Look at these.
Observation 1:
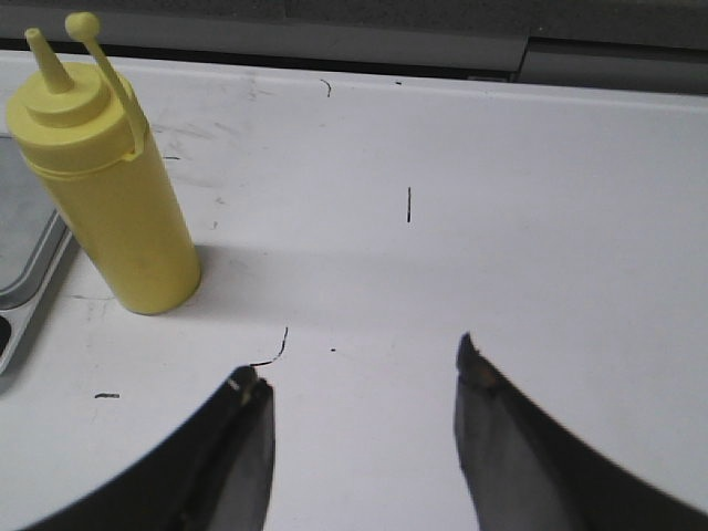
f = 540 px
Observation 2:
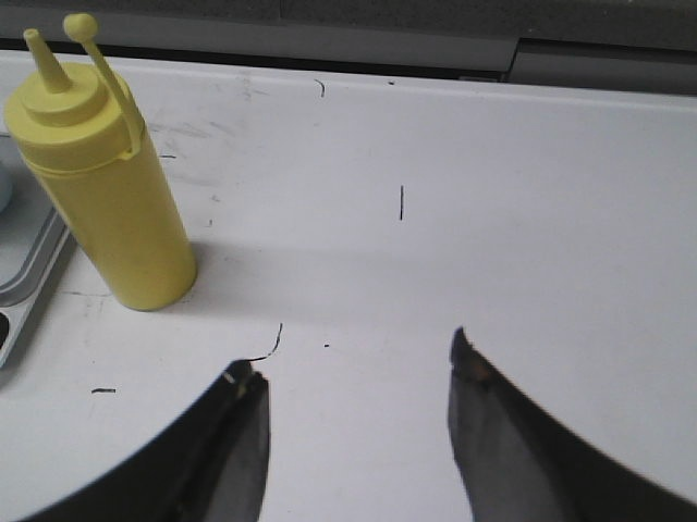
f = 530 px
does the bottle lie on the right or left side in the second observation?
Left
